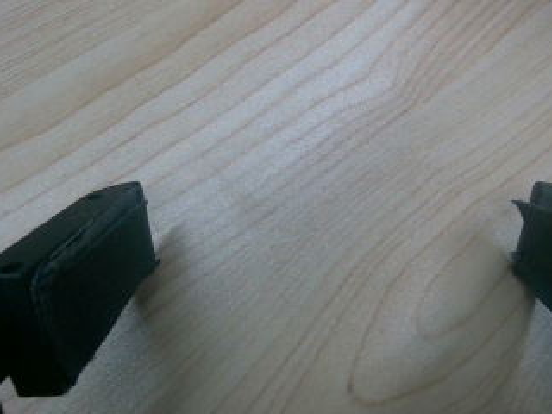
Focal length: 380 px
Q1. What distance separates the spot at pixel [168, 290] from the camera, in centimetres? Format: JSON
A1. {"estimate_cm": 9.3}

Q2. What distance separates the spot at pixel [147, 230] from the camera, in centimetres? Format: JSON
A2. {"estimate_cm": 8.4}

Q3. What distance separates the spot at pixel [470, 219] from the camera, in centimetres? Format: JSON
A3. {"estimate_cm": 9.4}

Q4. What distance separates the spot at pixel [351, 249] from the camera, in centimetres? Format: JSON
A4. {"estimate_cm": 9.4}

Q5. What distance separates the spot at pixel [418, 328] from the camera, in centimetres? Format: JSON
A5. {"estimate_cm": 8.5}

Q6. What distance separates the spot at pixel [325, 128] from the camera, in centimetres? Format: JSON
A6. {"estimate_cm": 10.7}

